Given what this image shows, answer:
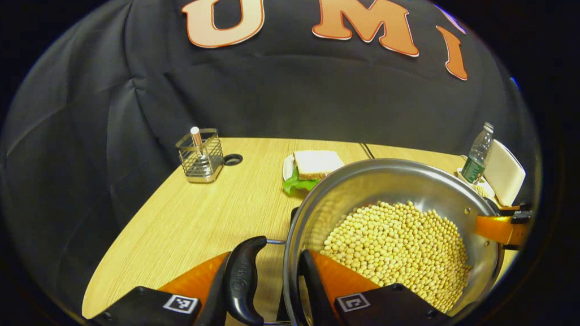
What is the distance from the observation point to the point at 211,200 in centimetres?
30.7

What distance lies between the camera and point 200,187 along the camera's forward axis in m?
0.339

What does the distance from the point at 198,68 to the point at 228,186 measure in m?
0.463

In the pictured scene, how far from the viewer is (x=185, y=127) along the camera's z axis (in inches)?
23.54

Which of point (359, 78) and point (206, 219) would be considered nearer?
point (206, 219)

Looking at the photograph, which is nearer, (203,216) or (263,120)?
(203,216)

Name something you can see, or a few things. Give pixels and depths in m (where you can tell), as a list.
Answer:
- sandwich plate (313,165): 0.368 m
- steel pot (394,182): 0.221 m
- wire holder (200,153)

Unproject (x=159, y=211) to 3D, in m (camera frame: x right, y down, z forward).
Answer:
(-0.244, 0.103, 0.259)

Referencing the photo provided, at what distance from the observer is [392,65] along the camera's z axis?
0.410m

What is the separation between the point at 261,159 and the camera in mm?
455

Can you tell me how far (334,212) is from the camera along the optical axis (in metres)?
0.199

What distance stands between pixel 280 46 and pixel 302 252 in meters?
0.546

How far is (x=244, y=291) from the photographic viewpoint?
7.7 centimetres

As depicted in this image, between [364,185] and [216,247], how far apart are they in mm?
226

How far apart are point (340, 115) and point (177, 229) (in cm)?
55.0

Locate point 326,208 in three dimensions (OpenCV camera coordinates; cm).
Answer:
(4.1, 5.6, 18.6)

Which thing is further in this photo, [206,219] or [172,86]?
[172,86]

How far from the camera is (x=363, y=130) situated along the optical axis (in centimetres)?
56.2
